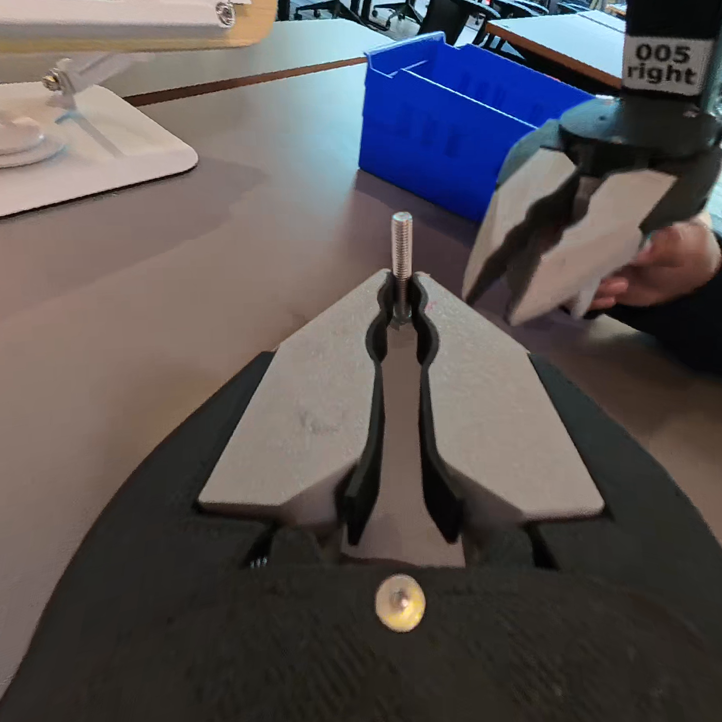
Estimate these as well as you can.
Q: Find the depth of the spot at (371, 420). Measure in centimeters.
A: 8.1 centimeters
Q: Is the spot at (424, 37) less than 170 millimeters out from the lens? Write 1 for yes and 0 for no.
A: 0
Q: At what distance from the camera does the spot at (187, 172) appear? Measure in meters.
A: 0.337 meters
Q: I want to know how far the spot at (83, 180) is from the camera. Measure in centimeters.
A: 29.7 centimeters
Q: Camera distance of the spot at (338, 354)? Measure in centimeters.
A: 9.6 centimeters
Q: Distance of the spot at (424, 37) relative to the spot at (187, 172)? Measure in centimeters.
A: 29.2 centimeters
